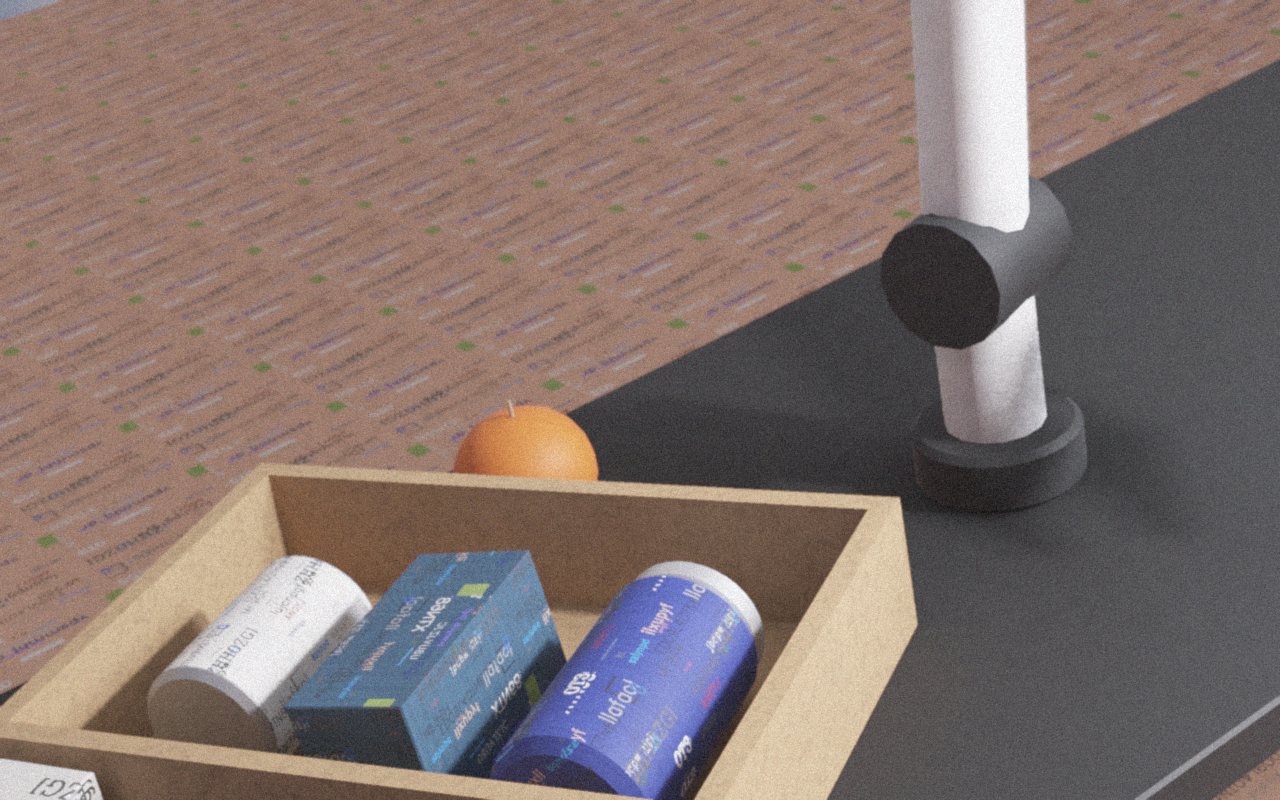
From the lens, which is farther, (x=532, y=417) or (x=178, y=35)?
(x=178, y=35)

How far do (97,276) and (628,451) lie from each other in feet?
8.44

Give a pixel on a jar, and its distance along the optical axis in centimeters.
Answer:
(643, 690), 96.2 centimeters

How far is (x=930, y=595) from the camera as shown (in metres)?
1.13

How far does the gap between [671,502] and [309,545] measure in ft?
0.78

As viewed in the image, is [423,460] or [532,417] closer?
[532,417]

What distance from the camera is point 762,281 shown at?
3.21 m

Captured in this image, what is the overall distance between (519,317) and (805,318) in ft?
5.95

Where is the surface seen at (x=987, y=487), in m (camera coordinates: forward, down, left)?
(1.182, 0.048, -0.189)

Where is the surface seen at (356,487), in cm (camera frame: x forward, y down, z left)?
(120.0, 4.8, 15.6)

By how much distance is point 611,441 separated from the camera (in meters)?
1.35

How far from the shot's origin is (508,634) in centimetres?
104.2

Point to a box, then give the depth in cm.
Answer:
[435, 669], 98.6 cm

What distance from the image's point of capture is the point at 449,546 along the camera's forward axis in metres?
1.19

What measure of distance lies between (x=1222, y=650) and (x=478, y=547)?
1.299 feet

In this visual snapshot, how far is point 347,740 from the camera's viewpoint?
3.227 feet

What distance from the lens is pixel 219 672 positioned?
1042 millimetres

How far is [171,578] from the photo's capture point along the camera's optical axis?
114.6 cm

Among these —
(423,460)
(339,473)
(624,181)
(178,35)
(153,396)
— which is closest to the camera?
(339,473)
